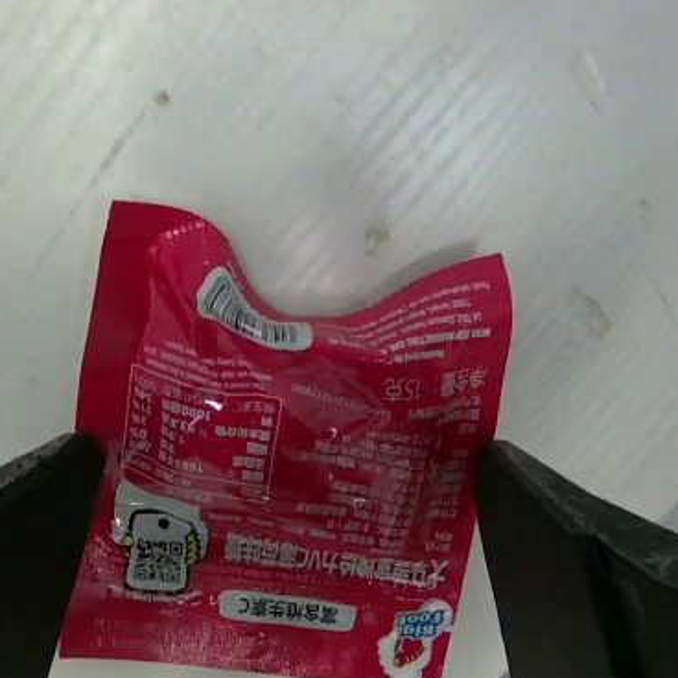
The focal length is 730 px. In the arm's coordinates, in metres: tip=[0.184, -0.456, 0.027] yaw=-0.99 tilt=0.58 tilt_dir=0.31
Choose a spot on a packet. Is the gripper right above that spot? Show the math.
Packet: pixel (286, 509)
Going straight down, the gripper lands at: (280, 454)
Error right in the image ≈ 0.001 m
Error up in the image ≈ -0.011 m
Image right, in the arm's axes = (cos(yaw), sin(yaw)) = (cos(-0.99), sin(-0.99)) = (0.549, -0.836)
Image up, in the arm's axes = (-sin(yaw), cos(yaw)) = (0.836, 0.549)
Move = error right · image right + error up · image up = 0.001 · (0.549, -0.836) + (-0.011) · (0.836, 0.549) = (-0.009, -0.007) m
New position = tip + move = (0.184, -0.456) + (-0.009, -0.007) = (0.175, -0.463) m
Length of the move = √((-0.009)² + (-0.007)²) = 0.011 m
Lined up (within 0.02 m)? 0.011 < 0.02, so yes
